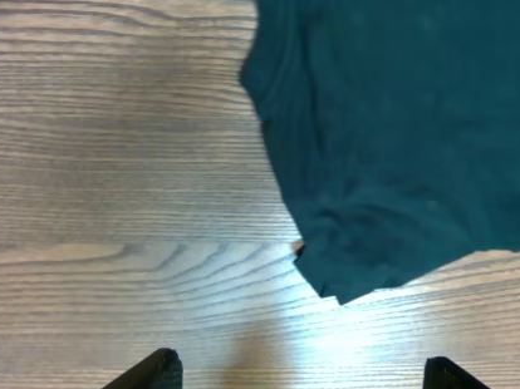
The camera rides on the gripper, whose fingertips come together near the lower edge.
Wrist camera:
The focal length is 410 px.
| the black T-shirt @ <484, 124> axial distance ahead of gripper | 208 millimetres |
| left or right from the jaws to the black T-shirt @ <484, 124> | right |
